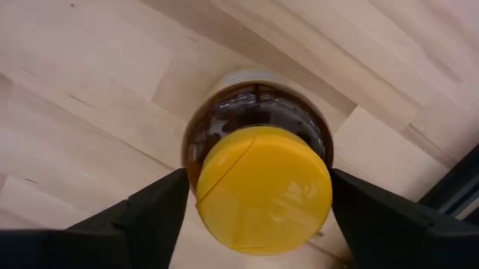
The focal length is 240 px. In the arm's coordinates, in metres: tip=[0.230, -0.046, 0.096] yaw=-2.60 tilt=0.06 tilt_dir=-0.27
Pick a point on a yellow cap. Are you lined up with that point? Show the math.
Yellow cap: pixel (262, 187)
Where the gripper would land: (260, 177)
Gap right in the image ≈ -0.002 m
Gap up in the image ≈ 0.010 m, after correcting for the viewing angle (in raw pixels, the point is below the landing spot)
Image right, in the arm's axes = (cos(yaw), sin(yaw)) = (cos(-2.60), sin(-2.60)) = (-0.857, -0.516)
Image up, in the arm's axes = (-sin(yaw), cos(yaw)) = (0.516, -0.857)
Move = gap right × image right + gap up × image up = -0.002 × (-0.857, -0.516) + 0.010 × (0.516, -0.857) = (0.007, -0.008) m
Goal = tip + move = (0.230, -0.046) + (0.007, -0.008) = (0.237, -0.054) m
Length of the move = √(0.007² + (-0.008)²) = 0.011 m
Lined up (within 0.02 m)? 0.011 < 0.02, so yes
